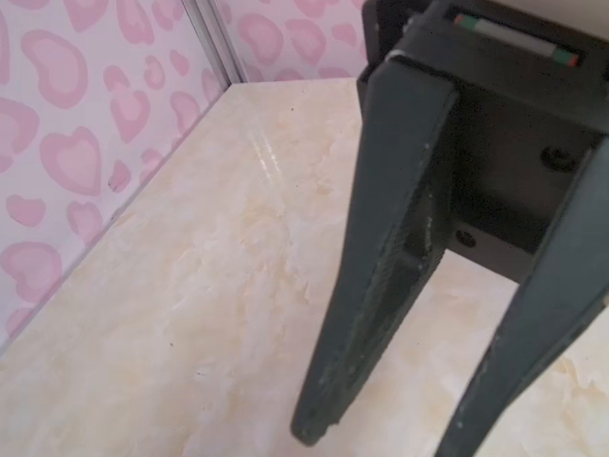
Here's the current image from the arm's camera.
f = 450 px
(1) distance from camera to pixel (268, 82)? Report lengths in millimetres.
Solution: around 748 millimetres
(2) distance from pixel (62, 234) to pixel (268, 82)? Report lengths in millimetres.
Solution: around 342 millimetres
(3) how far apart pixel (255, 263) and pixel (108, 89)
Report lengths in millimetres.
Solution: around 313 millimetres
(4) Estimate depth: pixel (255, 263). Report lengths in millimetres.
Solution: around 465 millimetres
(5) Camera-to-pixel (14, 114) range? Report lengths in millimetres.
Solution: around 551 millimetres
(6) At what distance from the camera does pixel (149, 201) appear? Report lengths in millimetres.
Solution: around 606 millimetres
